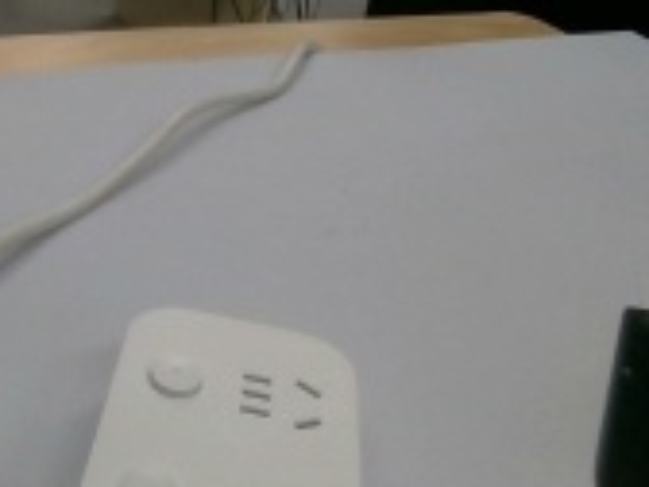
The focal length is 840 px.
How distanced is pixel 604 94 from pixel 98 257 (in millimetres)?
399

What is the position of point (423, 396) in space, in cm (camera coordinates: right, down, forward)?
(3.2, 5.2, 29.3)

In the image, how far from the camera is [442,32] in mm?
669

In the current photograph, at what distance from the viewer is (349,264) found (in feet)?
1.142

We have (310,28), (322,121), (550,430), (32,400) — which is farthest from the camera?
(310,28)

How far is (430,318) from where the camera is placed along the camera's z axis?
0.332 m

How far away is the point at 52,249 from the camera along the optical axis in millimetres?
304

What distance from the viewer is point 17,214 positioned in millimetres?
316

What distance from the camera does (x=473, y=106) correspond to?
1.718 feet

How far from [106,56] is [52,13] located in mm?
1640

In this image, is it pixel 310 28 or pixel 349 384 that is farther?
pixel 310 28

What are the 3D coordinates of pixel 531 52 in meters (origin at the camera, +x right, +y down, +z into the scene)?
(0.138, -0.132, 0.636)

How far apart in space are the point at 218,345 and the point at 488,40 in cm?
45.8

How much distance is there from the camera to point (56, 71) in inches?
17.12

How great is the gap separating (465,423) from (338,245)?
0.101m

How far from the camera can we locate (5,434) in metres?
0.225

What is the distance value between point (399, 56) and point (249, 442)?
40.1 centimetres

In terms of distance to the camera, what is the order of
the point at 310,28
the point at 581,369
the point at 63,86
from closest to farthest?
the point at 581,369
the point at 63,86
the point at 310,28

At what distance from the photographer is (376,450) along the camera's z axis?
0.867ft

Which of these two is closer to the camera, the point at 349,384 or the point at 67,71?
the point at 349,384

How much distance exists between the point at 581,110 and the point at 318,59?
162mm

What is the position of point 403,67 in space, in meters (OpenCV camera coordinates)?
(0.046, -0.109, 0.555)

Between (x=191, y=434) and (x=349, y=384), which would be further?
(x=349, y=384)
